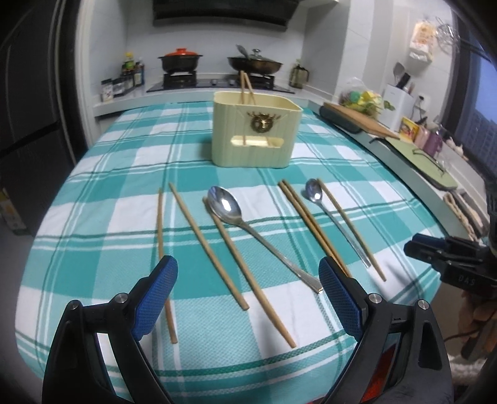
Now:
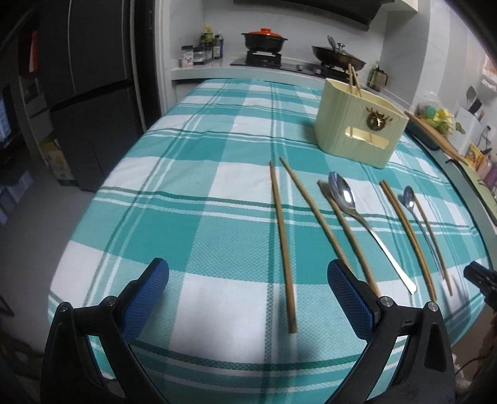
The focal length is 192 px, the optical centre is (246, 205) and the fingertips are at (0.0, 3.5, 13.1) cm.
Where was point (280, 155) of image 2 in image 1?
[170, 180]
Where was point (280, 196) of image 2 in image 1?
[163, 221]
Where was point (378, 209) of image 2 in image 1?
[270, 211]
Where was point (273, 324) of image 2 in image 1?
[157, 336]
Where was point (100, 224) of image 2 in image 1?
[37, 268]
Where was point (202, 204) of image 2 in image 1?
[102, 240]
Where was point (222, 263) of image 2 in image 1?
[115, 289]
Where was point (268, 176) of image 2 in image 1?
[156, 203]
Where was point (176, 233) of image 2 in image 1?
[84, 268]
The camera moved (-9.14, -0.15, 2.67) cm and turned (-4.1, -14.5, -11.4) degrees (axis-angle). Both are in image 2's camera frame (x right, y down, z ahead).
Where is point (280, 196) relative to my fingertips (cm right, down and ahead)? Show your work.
Same point in image 1: (163, 221)
Lens distortion: too large to triangulate
Depth by eye ≈ 24.0 cm
Right of the camera = (x - centre x) · depth / focal length = (280 - 246) · 24.0 / 192 = 4.2 cm
Down from the camera = (y - centre y) · depth / focal length = (196 - 205) · 24.0 / 192 = -1.1 cm
Offset = (right, down, depth) - fingertips = (4.2, -1.1, 24.0) - (0.0, 3.5, 13.1) = (4.2, -4.6, 10.9) cm
Would the fingertips close on that exact spot? no
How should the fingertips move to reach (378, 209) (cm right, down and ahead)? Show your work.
Same point in image 1: (270, 211)
Lens distortion: too large to triangulate
Depth by eye ≈ 23.6 cm
Right of the camera ≈ 19.4 cm
Down from the camera ≈ 0.5 cm
Offset = (right, down, depth) - fingertips = (19.4, 0.5, 23.6) - (0.0, 3.5, 13.1) = (19.4, -3.0, 10.5) cm
Would the fingertips close on that exact spot? no
